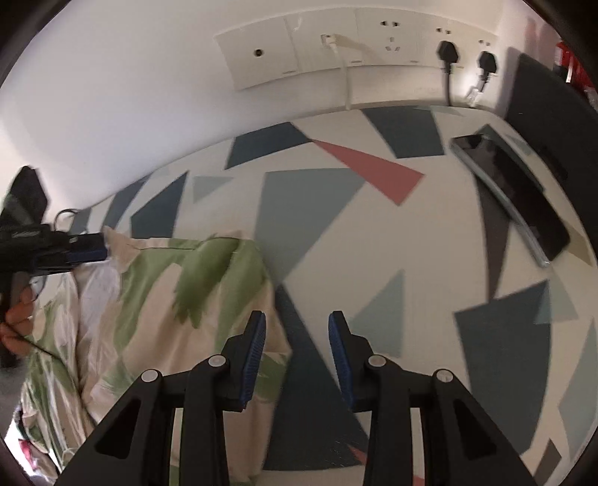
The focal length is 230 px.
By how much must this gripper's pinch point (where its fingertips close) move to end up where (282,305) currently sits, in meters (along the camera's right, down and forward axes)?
(-0.010, -0.003, 0.031)

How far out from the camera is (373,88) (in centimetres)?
23.7

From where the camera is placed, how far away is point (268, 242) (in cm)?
18.7

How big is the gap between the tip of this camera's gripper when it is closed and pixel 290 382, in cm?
4.4

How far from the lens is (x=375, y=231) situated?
0.170 m

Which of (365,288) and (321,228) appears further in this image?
(321,228)

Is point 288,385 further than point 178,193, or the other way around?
point 178,193

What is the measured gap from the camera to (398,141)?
0.211m

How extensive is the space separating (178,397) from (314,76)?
0.329 meters

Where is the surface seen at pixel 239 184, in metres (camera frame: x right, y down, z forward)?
(-0.061, -0.078, 0.232)

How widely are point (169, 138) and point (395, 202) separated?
0.322 metres

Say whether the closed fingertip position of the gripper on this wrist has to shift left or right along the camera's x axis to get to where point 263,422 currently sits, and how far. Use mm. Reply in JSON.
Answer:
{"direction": "left", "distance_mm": 21}

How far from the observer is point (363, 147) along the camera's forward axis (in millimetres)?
218

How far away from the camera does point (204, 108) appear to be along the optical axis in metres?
0.248

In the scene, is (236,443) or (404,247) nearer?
(236,443)

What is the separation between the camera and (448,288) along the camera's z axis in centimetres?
13.6

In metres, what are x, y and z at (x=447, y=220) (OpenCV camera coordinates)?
(0.124, -0.031, 0.158)

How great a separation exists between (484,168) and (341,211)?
0.162 meters

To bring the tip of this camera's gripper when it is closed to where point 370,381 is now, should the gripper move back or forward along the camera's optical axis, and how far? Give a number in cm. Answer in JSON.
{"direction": "back", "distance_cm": 5.9}

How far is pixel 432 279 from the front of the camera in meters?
0.142

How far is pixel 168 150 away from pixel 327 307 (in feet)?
1.096

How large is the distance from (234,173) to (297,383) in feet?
0.722

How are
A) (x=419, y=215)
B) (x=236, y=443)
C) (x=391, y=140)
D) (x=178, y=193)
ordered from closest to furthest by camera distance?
(x=236, y=443), (x=419, y=215), (x=391, y=140), (x=178, y=193)

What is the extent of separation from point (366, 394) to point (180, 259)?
19.2cm

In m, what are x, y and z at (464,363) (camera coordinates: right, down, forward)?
(0.111, 0.070, 0.110)

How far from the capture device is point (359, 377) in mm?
73

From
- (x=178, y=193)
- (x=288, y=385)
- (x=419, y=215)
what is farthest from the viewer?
(x=178, y=193)
